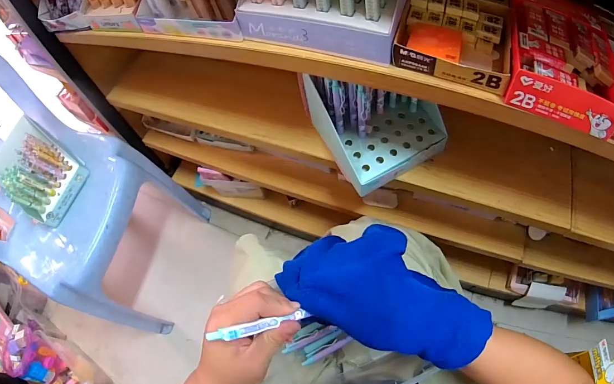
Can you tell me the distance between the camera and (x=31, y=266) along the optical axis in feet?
1.818

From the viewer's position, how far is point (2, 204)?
0.625m

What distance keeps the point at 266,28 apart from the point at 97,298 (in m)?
0.631

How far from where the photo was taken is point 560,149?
0.464 metres

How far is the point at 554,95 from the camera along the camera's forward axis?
232mm

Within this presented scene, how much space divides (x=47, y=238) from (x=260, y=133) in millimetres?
526

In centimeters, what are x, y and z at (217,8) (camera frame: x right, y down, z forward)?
(-9.8, -20.3, 33.2)

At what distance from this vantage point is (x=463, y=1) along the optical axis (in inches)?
11.69

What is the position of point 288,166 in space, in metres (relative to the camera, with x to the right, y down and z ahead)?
(-0.038, -0.054, 0.730)

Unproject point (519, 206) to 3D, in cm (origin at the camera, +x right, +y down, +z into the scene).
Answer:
(31.6, 3.0, 44.2)

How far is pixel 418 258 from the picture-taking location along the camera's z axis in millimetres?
484

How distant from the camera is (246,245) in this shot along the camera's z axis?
546 millimetres

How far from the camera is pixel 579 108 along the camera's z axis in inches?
8.96

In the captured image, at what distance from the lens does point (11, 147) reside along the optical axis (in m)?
0.549

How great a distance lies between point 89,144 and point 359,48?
0.679 m

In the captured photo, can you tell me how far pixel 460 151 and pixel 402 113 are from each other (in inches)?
4.32
